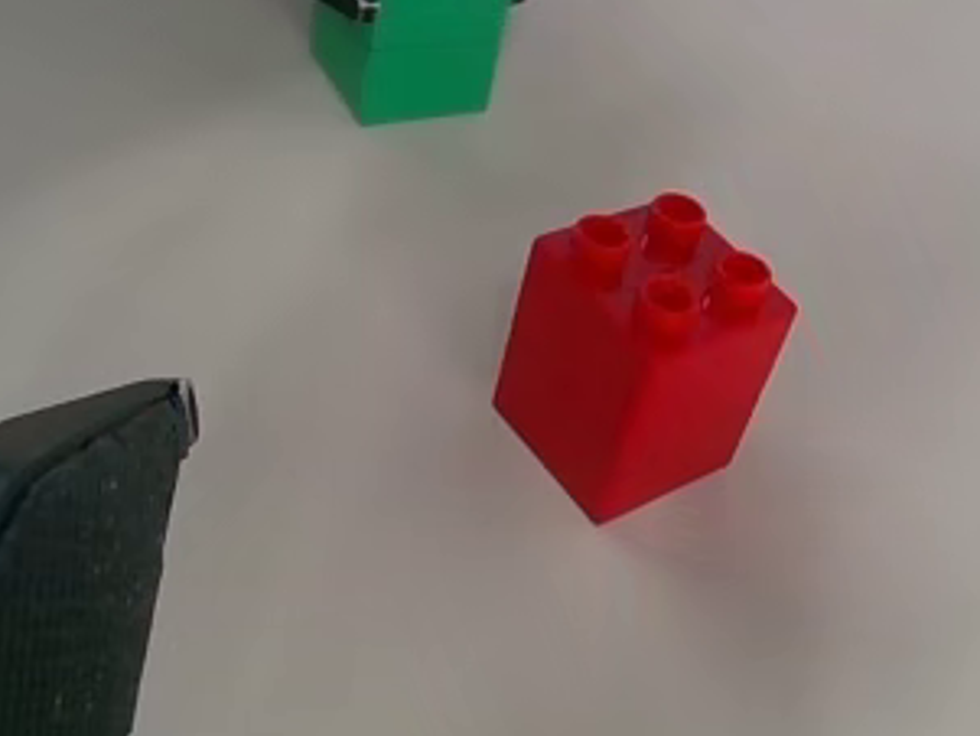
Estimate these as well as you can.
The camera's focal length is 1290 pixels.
- Is the red cube at <649, 327> narrow enough for the fingers, given they open to 3.6 cm? (Y/N)
- N
- Where the red cube at <649, 327> is the reference, is the green cube at <424, 60> right or left of it in the photo?
- Left
- In the image, to move the red cube at <649, 327> to the green cube at <424, 60>, is the direction down or up?
- Up
